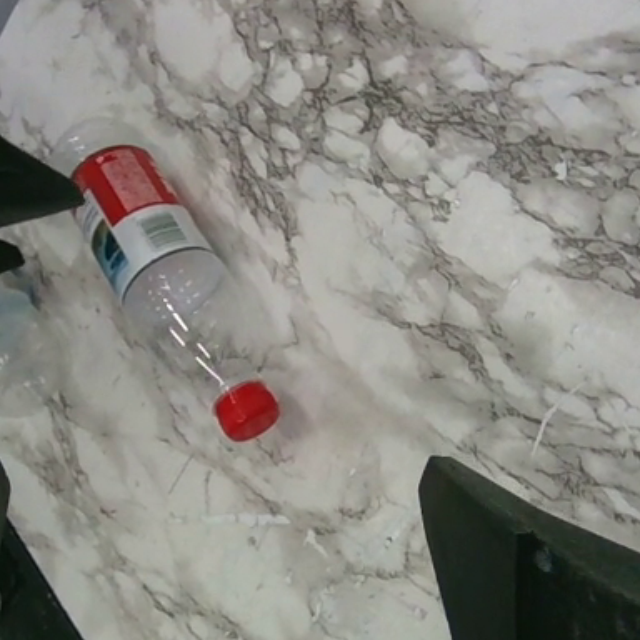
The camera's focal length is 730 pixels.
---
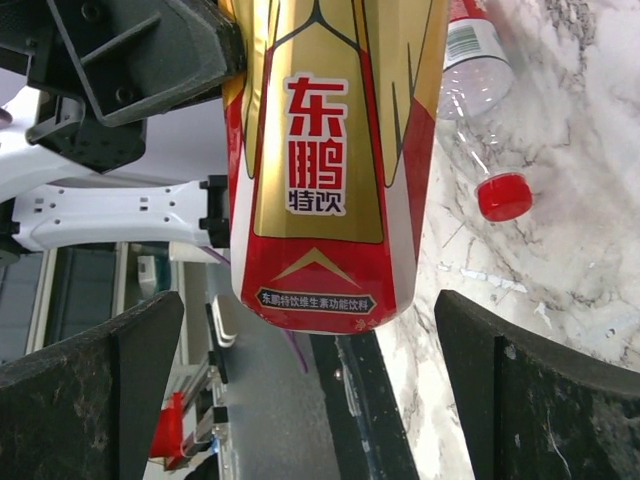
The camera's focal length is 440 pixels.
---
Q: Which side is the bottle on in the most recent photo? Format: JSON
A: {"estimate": "right"}
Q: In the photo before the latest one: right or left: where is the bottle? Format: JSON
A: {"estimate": "left"}
